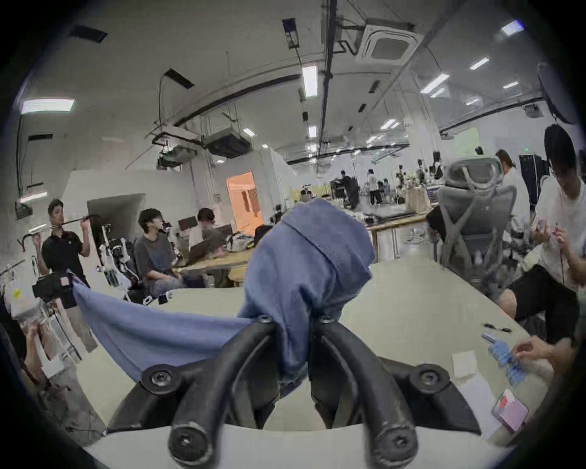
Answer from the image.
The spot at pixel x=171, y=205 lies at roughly 15 feet from the camera.
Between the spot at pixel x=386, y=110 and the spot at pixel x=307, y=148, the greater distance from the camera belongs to the spot at pixel x=307, y=148.
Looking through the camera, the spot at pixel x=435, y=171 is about 9 feet away.
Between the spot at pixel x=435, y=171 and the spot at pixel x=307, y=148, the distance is 19 feet.
